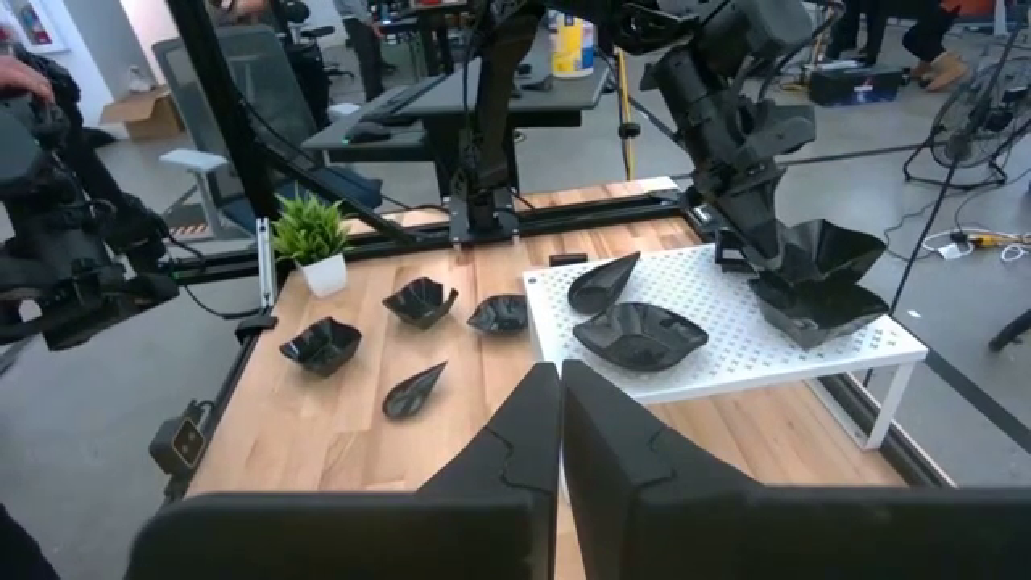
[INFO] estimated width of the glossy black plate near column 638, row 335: 3.4 inches
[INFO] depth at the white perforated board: 17.7 inches
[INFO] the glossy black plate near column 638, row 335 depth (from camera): 17.5 inches
